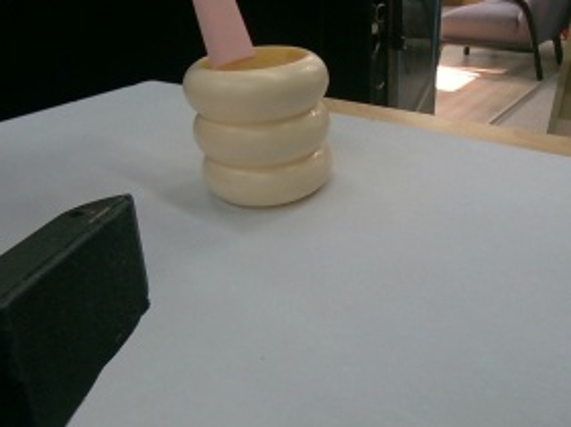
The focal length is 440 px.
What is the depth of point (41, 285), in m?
0.063
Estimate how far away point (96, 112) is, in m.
0.548
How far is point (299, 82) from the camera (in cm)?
28.9
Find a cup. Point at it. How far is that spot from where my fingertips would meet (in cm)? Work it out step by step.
Where the fingertips would meet: at (365, 243), depth: about 11.2 cm
Cup: at (255, 98), depth: about 28.1 cm
Forward = object depth - fingertip depth = 28.1 - 11.2 = 16.9 cm
Right of the fingertips: about -5.7 cm
Down from the fingertips: about -8.2 cm
Total distance = sqrt(forward^2 + right^2 + down^2) = sqrt(16.9^2 + (-5.7)^2 + (-8.2)^2) = 19.6 cm
